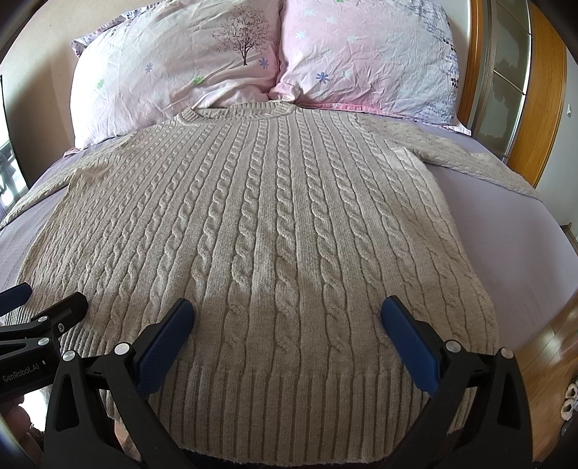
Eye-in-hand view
- true distance the spot at 274,159 to the spot at 237,383: 23 centimetres
- the pillows at 186,68 z-depth: 33 centimetres
- deeper object, the spot at 236,289 vs the spot at 237,383: the spot at 236,289
- depth order the spot at 239,140 vs the spot at 297,248 - farther: the spot at 239,140
- the spot at 222,110 farther than the spot at 274,159 by: 13 centimetres
